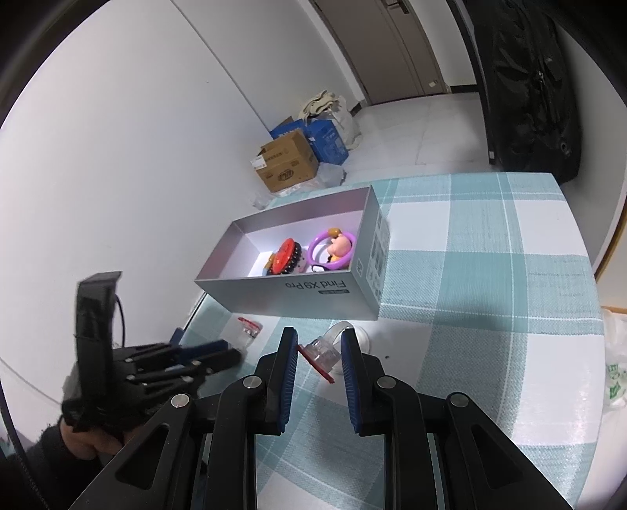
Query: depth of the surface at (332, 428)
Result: Approximately 144 millimetres
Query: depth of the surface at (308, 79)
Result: Approximately 1436 millimetres
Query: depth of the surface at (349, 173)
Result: Approximately 1252 millimetres
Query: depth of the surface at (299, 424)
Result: Approximately 155 millimetres
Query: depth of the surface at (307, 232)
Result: Approximately 267 millimetres
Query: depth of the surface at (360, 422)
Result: Approximately 64 millimetres
